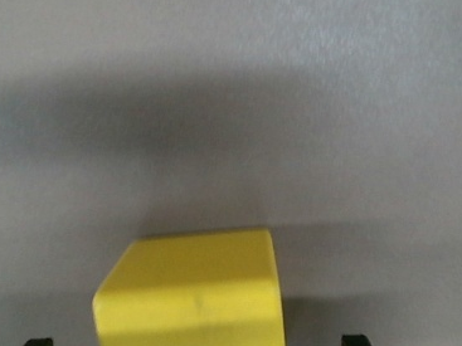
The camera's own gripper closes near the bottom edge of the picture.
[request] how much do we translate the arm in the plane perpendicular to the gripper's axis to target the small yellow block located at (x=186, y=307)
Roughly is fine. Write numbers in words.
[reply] left by one millimetre and up by twenty-seven millimetres
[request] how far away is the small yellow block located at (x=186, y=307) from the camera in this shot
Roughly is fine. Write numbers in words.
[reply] one hundred twenty-seven millimetres
